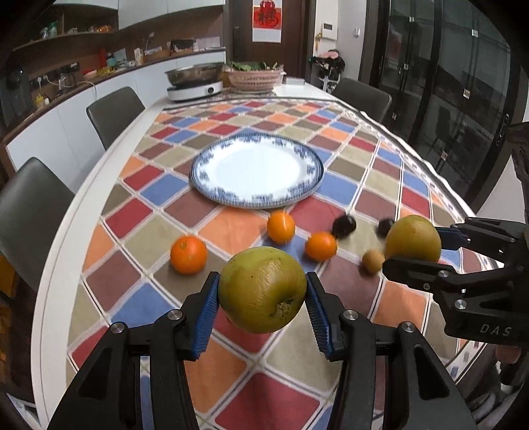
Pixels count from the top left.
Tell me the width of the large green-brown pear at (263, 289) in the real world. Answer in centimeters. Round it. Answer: About 5cm, judging by the image.
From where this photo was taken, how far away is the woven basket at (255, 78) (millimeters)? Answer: Close to 645mm.
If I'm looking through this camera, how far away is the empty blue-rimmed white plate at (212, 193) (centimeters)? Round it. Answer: About 27cm.
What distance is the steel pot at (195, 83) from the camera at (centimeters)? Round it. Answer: Depth: 65cm.
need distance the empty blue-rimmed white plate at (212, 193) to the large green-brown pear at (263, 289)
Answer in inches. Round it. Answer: ~8in
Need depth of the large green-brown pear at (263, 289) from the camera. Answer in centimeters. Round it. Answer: Depth: 9cm.
